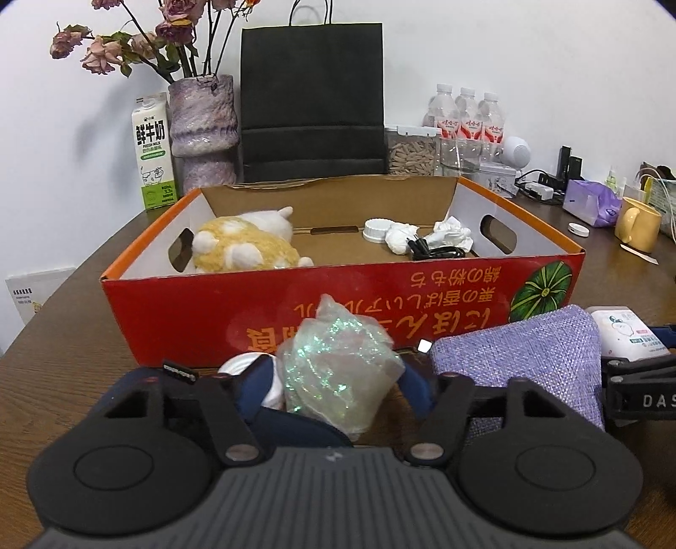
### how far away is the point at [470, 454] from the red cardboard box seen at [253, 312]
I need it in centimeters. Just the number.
14

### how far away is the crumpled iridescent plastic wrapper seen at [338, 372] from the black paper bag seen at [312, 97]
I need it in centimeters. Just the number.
52

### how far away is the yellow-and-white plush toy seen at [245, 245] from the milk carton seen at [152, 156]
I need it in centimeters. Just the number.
46

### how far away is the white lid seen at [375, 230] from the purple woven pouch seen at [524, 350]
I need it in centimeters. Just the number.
25

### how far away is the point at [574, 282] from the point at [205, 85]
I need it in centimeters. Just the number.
60

